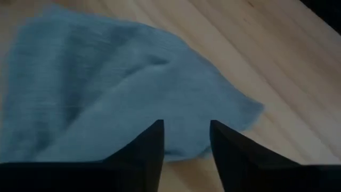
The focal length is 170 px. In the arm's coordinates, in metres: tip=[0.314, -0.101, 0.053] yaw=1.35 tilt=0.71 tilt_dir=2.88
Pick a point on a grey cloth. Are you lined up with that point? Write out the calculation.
Grey cloth: at (122, 85)
Going straight down, the gripper lands at: (180, 136)
Error right in the image ~ -0.056 m
Error up in the image ~ 0.049 m
Image right, in the arm's axes = (cos(yaw), sin(yaw)) = (cos(1.35), sin(1.35)) = (0.219, 0.976)
Image up, in the arm's axes = (-sin(yaw), cos(yaw)) = (-0.976, 0.219)
Move = error right * image right + error up * image up = -0.056 * (0.219, 0.976) + 0.049 * (-0.976, 0.219) = (-0.060, -0.044) m
New position = tip + move = (0.314, -0.101) + (-0.060, -0.044) = (0.254, -0.145) m
Length of the move = sqrt((-0.060)**2 + (-0.044)**2) = 0.074 m
Lined up (within 0.02 m)? 0.074 >= 0.02, so no
